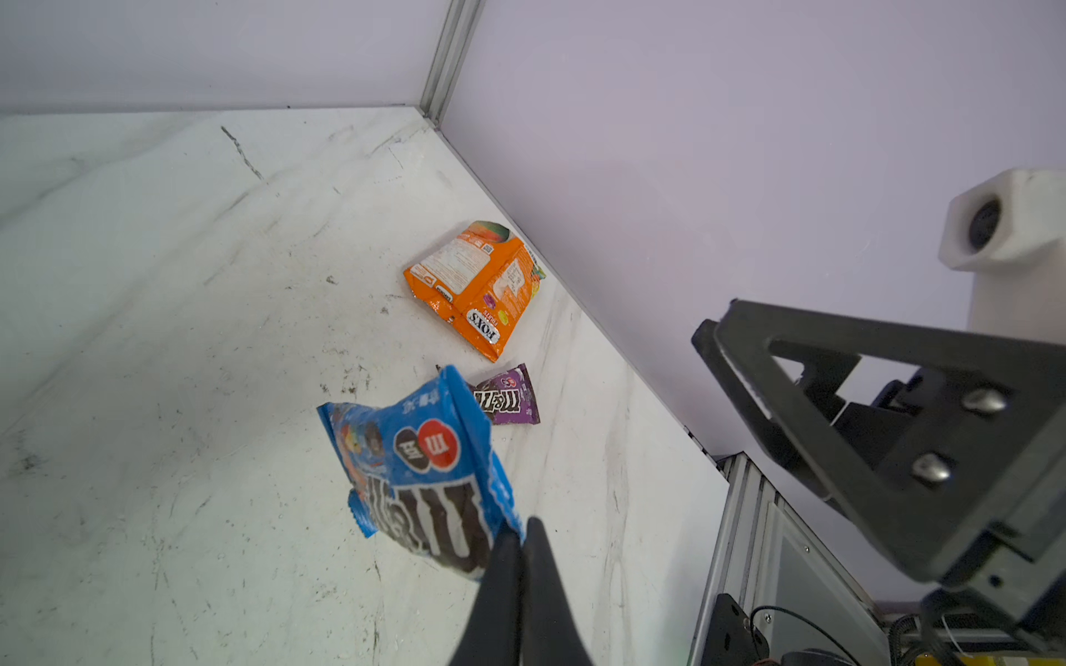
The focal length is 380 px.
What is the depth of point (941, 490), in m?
0.100
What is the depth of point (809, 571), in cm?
50.8
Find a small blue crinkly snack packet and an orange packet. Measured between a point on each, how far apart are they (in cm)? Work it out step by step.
Small blue crinkly snack packet: at (431, 493), depth ≈ 10.4 cm
Orange packet: at (479, 278), depth ≈ 42.2 cm
Gap across the image ≈ 9.7 cm
Depth gap = 42.2 - 10.4 = 31.8 cm
Total distance = √(gap across the image² + depth gap²) = √(9.7² + 31.8²) = 33.2 cm
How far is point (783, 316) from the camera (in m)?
0.128
